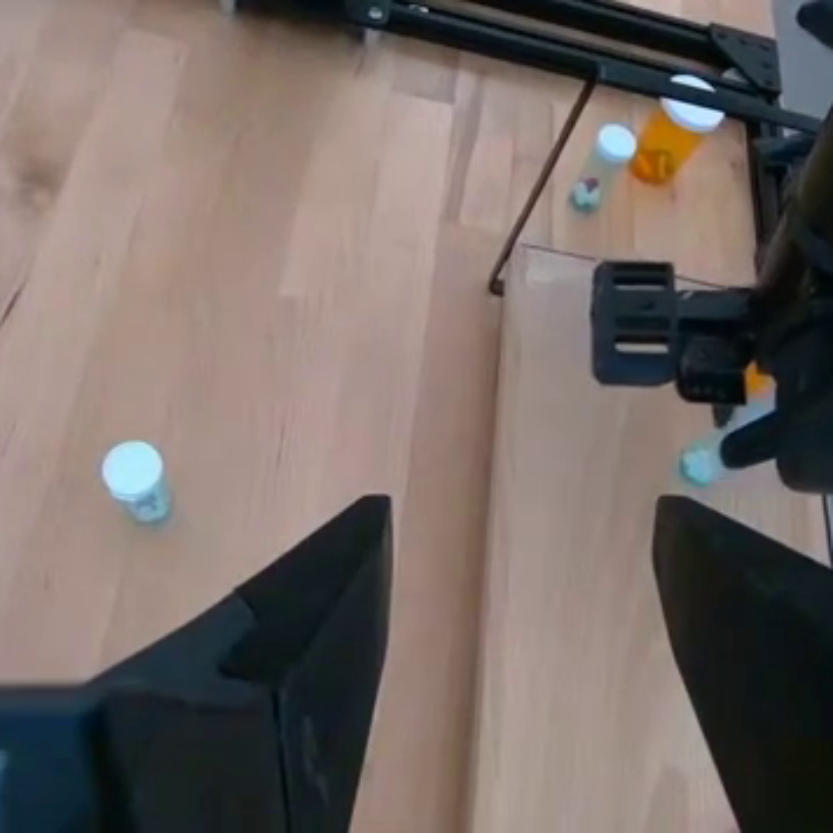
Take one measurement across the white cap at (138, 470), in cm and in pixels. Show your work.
Actual span ≈ 2.6 cm
Edge pixels: (104, 470), (162, 470)
Span in the image = 162 - 104 = 58 px
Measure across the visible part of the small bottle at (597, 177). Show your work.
Actual span ≈ 6.7 cm
Edge pixels: (581, 211), (623, 128)
Span in the image = sqrt((623 - 581)^2 + (211 - 128)^2) = 93 px
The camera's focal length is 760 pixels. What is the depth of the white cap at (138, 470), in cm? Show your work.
Depth = focal length * actual span / span in the image = 760 * 2.6 / 58 = 34.1 cm
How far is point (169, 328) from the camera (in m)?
0.45
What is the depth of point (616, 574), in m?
0.39
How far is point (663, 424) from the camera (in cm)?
43.8
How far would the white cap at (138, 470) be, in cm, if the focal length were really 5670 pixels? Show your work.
Depth = focal length * actual span / span in the image = 5670 * 2.6 / 58 = 254.2 cm
